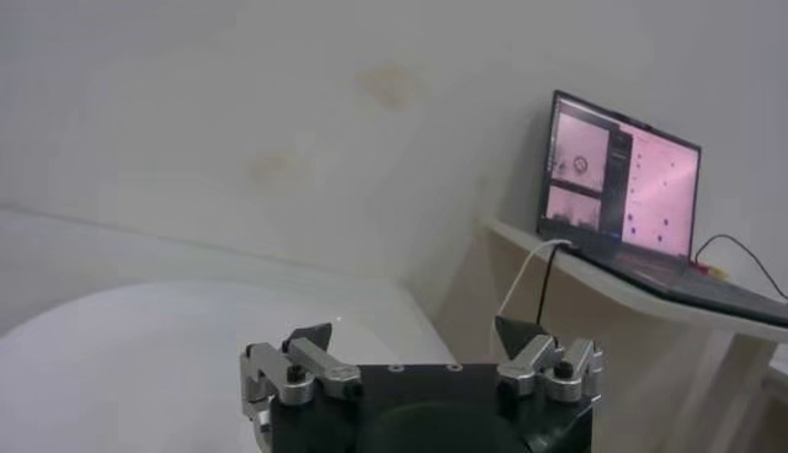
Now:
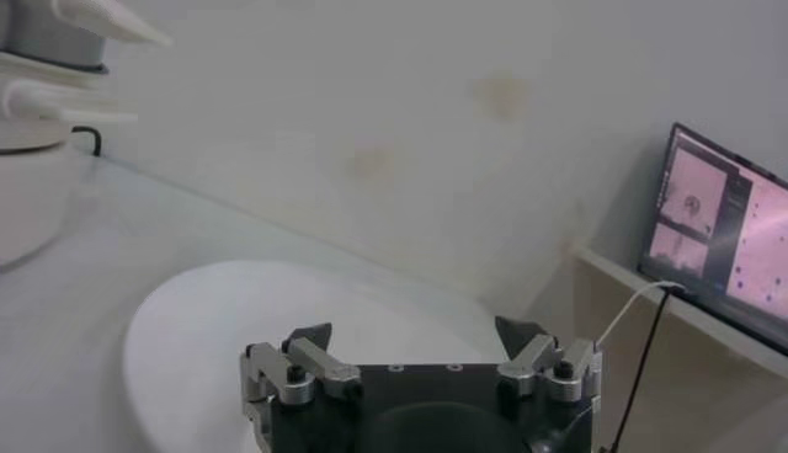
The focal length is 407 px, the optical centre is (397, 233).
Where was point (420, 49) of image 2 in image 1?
[298, 50]
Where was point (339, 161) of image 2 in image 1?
[237, 171]
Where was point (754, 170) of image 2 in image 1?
[632, 124]
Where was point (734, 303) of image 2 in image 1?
[629, 248]
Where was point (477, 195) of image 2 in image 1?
[381, 183]
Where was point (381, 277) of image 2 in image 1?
[295, 277]
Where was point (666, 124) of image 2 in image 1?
[548, 93]
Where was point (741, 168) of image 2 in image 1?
[621, 123]
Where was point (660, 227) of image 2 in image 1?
[553, 189]
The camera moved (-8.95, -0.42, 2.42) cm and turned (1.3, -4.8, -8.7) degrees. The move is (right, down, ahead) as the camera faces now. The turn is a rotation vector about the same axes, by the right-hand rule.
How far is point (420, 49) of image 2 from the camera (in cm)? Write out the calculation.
Same point in image 1: (298, 50)
Lens distortion: small
Corrected for the turn = (298, 50) rotated by (-1.3, 4.8, 8.7) degrees = (361, 53)
Parallax in x = 361 − 420 = -59 px
Pixels from centre = 361 − 397 = -36 px
Depth = (focal length × move right − pixels from centre × move ahead) / parallax = (407 × (-8.95) − (-36) × 2.42) / (-59) = (-3642.65 − (-87.12)) / (-59) = -3555.53 / (-59) = 60.3 cm
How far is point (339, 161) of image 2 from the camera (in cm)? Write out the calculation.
Same point in image 1: (237, 171)
Lens distortion: small
Corrected for the turn = (237, 171) rotated by (-1.3, 4.8, 8.7) degrees = (286, 162)
Parallax in x = 286 − 339 = -53 px
Pixels from centre = 286 − 397 = -111 px
Depth = (focal length × move right − pixels from centre × move ahead) / parallax = (407 × (-8.95) − (-111) × 2.42) / (-53) = (-3642.65 − (-268.62)) / (-53) = -3374.03 / (-53) = 63.7 cm
